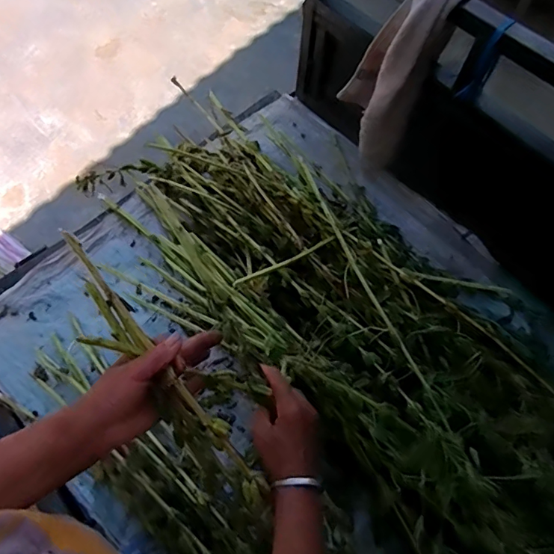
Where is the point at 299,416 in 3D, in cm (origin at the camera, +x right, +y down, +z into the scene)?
(2.4, 15.1, 50.5)

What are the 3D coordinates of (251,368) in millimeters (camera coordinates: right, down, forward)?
(-29, 104, 529)

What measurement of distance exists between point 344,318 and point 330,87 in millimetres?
592

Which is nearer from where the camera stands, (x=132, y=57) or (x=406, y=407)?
(x=406, y=407)

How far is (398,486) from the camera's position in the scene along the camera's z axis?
0.686m

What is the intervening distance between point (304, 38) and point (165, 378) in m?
0.887

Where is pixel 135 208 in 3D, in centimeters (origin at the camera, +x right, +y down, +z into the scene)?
(-30.9, -14.9, 99.4)

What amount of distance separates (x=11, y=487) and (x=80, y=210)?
1405 millimetres

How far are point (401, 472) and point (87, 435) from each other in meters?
0.483

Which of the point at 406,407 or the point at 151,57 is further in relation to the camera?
the point at 151,57

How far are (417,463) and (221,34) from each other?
2.060 meters

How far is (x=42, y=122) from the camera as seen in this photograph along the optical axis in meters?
1.789

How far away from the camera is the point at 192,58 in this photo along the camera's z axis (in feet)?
6.606

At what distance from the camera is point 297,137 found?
1120 millimetres

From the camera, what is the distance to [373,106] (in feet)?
2.847

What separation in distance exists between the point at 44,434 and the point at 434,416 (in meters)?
0.555

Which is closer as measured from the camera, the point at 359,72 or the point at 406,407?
the point at 406,407

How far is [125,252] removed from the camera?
0.965 m

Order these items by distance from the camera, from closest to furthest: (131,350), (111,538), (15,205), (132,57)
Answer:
1. (131,350)
2. (111,538)
3. (15,205)
4. (132,57)

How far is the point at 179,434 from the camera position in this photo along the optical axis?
0.458 metres

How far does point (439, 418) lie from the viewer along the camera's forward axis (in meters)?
0.714

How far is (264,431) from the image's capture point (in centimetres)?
52.0

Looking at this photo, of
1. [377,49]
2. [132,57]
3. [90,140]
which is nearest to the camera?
[377,49]
